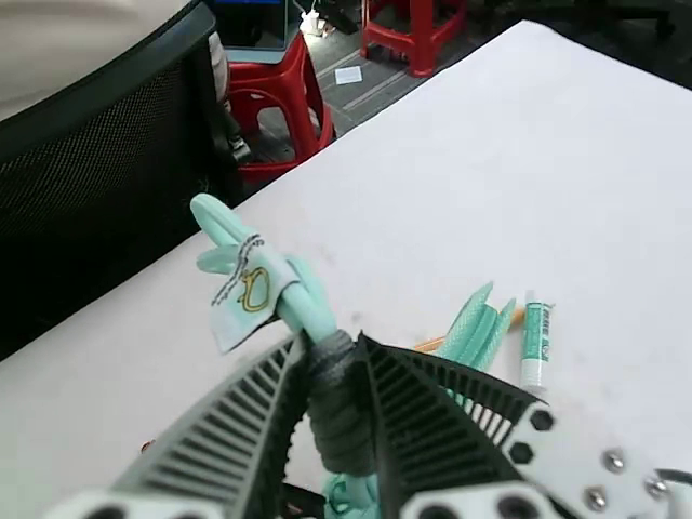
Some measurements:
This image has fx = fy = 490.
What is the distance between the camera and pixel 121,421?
0.453 metres.

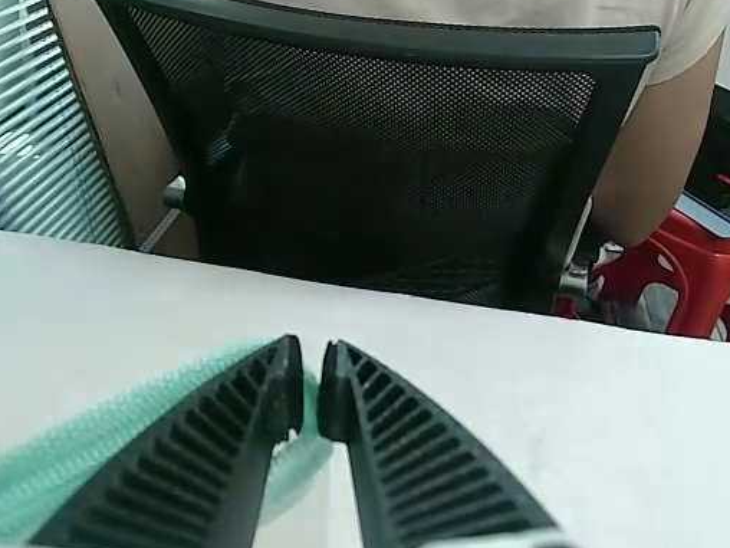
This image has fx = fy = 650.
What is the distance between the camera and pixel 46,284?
0.408 metres.

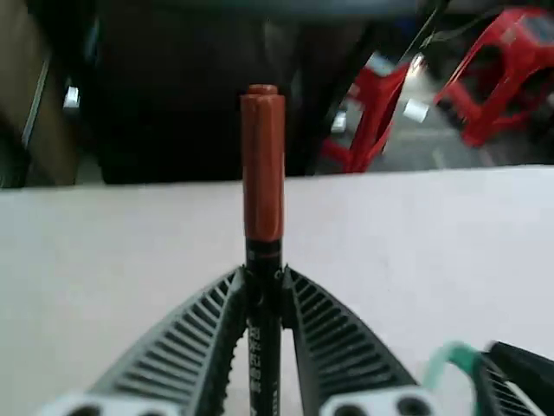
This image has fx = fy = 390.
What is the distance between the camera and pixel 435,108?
1.695 metres.

